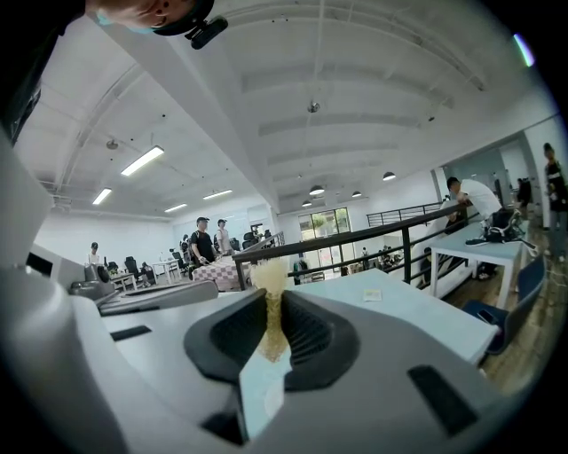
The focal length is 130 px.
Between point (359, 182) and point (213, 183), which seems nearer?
point (213, 183)

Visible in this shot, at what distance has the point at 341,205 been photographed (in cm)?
595.3

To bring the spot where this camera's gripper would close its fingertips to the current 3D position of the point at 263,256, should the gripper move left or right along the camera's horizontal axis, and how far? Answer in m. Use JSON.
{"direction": "left", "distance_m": 0.103}

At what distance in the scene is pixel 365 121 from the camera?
2.754 metres

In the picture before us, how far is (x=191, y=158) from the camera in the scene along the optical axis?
320.2 cm

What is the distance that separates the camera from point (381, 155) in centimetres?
434.4

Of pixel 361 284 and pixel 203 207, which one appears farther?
pixel 203 207

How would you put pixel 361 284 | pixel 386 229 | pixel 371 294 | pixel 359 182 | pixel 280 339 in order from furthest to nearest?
1. pixel 359 182
2. pixel 386 229
3. pixel 361 284
4. pixel 371 294
5. pixel 280 339

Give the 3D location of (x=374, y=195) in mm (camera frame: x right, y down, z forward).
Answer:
(4718, -1505, 5610)

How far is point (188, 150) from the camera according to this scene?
2868mm

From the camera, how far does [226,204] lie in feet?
17.113

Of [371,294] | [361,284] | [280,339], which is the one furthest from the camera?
[361,284]

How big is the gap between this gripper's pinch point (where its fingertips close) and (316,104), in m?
2.419

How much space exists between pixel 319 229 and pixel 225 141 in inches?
218.82

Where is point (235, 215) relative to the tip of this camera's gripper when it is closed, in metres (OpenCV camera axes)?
(-1.647, -0.508, 5.113)

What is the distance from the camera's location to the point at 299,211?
6204 mm

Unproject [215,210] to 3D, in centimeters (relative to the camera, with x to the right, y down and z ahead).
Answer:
(-253.1, -64.9, 520.0)

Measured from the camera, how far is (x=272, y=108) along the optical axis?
91.32 inches

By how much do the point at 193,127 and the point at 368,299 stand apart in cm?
376.7

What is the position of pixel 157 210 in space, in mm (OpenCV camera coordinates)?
(-5094, -676, 4592)

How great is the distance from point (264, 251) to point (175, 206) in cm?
579.1

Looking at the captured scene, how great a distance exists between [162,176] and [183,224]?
2276 millimetres

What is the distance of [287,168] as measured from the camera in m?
4.915

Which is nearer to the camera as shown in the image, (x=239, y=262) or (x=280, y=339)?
(x=280, y=339)

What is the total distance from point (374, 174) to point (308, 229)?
4.164 meters

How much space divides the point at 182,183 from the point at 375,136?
7024mm

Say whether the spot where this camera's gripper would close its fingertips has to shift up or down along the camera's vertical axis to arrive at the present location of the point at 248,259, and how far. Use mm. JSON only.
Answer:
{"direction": "down", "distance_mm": 213}
